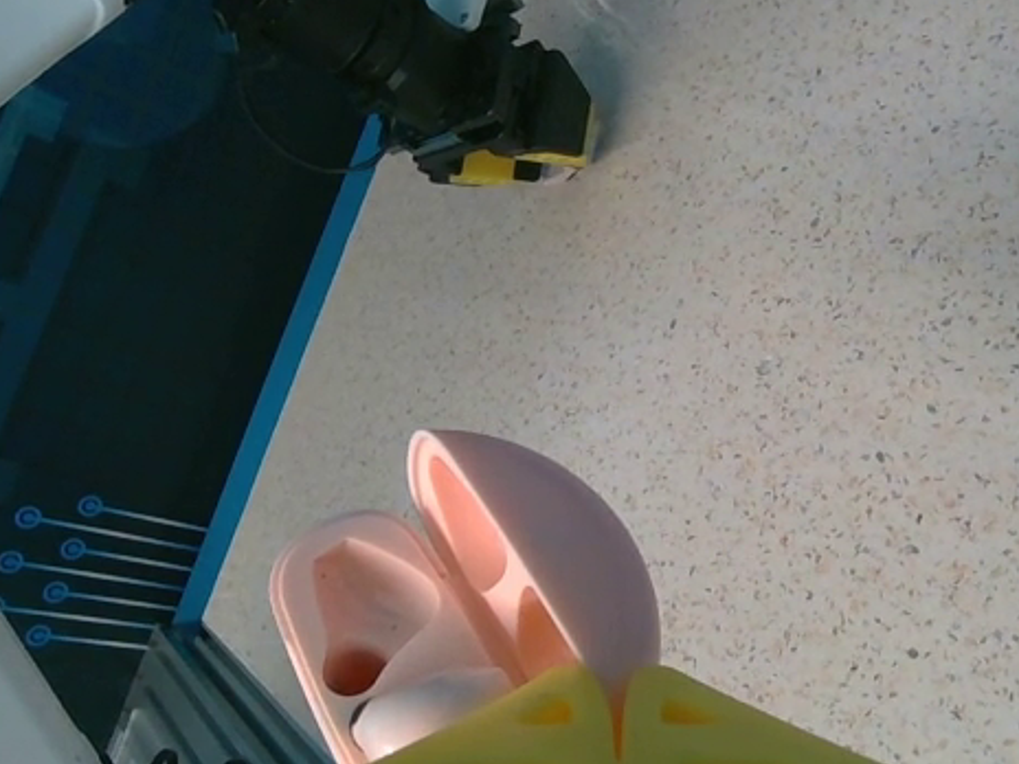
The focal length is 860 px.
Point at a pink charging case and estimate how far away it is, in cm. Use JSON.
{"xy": [523, 582], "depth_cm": 9.5}
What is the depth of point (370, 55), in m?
0.409
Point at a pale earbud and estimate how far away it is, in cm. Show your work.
Position in the image: (392, 721)
Edge pixels: (353, 739), (498, 670)
Size in the image = √((498 − 353)² + (739 − 670)²) = 161 px
Physical size ≈ 1.8 cm
Distance = focal length × physical size / size in the image = 860 × 1.8 / 161 = 9.6 cm
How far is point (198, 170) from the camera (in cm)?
71.2
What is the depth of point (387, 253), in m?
0.667
